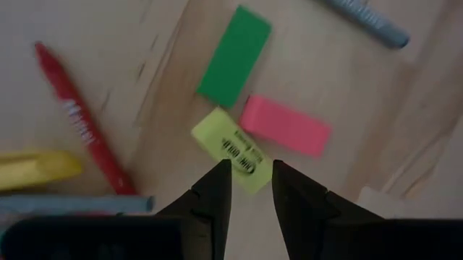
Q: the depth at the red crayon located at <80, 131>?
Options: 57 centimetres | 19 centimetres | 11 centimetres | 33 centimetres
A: 11 centimetres
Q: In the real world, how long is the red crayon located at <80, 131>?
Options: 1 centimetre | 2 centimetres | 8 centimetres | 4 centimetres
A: 8 centimetres
